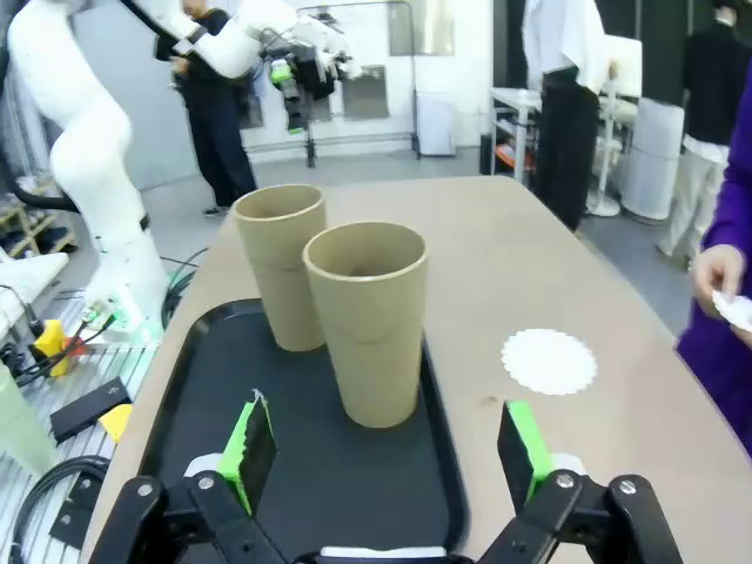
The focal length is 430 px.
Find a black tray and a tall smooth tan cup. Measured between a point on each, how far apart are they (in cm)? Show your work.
Black tray: pixel (348, 484), depth ≈ 30.3 cm
Tall smooth tan cup: pixel (374, 353), depth ≈ 29.2 cm
Gap across the image ≈ 10.7 cm
Depth gap = 30.3 - 29.2 = 1.1 cm
Distance = √(gap across the image² + depth gap²) = √(10.7² + 1.1²) = 10.8 cm
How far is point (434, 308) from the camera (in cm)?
49.3
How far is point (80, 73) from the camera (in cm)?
49.0
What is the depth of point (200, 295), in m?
0.536
